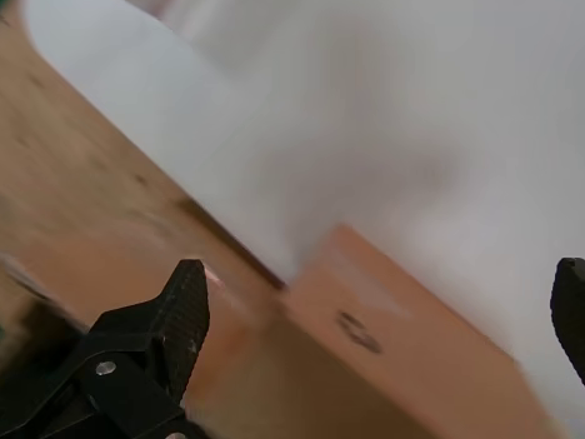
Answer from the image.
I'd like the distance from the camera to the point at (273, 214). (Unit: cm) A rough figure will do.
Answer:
I'd say 38 cm.
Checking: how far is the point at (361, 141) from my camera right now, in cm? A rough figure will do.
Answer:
Maybe 35 cm.
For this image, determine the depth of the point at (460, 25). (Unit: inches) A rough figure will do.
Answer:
Somewhere near 13 in.
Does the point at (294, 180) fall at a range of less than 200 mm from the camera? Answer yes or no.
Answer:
No.
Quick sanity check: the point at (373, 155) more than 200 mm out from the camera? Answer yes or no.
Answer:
Yes.
